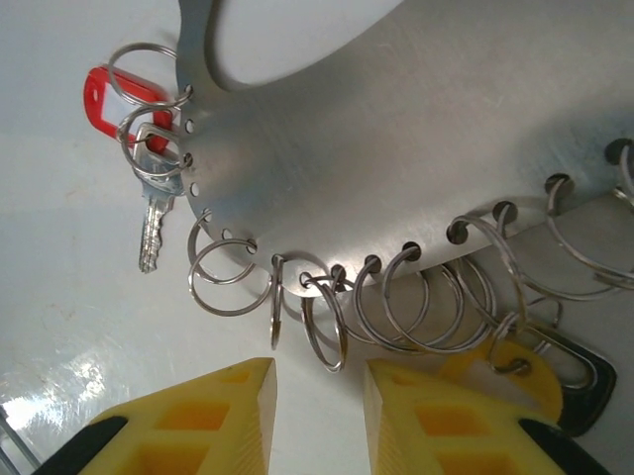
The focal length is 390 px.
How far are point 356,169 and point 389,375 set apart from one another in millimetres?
46

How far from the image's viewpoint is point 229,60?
0.349 feet

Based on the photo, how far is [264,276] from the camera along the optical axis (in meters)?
0.112

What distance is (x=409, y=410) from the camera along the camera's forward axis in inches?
2.66

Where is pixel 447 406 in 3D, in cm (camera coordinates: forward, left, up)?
(7.1, -2.4, -3.1)

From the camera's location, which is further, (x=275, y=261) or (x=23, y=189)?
(x=23, y=189)

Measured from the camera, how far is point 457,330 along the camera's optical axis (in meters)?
0.082

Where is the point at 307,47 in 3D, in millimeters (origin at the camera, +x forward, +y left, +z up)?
(93, 2, 46)

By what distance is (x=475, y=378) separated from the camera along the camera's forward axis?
79 millimetres

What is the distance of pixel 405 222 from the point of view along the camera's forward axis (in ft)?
0.279

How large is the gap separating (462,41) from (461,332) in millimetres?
58

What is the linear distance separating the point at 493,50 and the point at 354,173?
3.7 centimetres

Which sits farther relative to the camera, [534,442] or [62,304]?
[62,304]

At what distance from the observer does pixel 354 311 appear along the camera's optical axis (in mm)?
96

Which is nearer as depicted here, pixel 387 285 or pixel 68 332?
pixel 387 285

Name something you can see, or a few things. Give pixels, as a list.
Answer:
- small rings [327, 321]

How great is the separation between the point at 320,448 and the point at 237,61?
0.110 m

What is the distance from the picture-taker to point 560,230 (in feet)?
0.230
